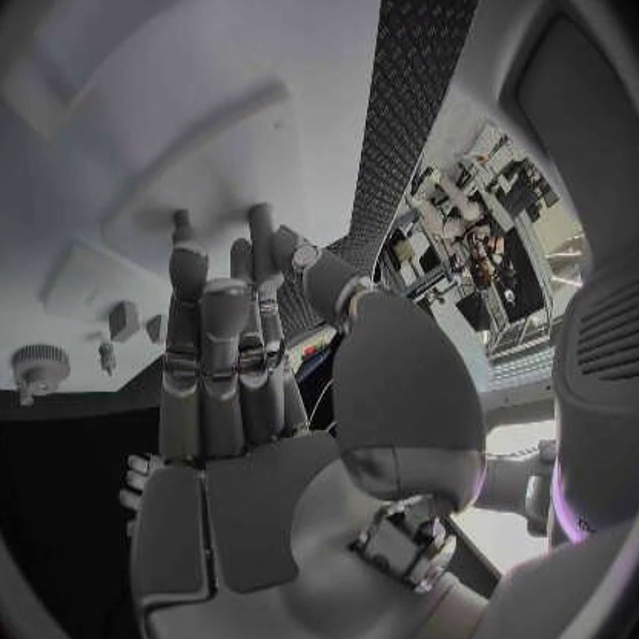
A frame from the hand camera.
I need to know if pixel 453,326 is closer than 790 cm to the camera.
Yes
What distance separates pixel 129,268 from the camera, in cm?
Approx. 9.3 cm
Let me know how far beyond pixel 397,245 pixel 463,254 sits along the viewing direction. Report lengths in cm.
Approx. 101.2 cm
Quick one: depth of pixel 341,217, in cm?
Approx. 19.3 cm
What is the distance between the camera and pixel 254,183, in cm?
Approx. 10.3 cm
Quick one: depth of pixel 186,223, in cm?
Approx. 8.6 cm
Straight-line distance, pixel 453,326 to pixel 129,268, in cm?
Approx. 395.0 cm
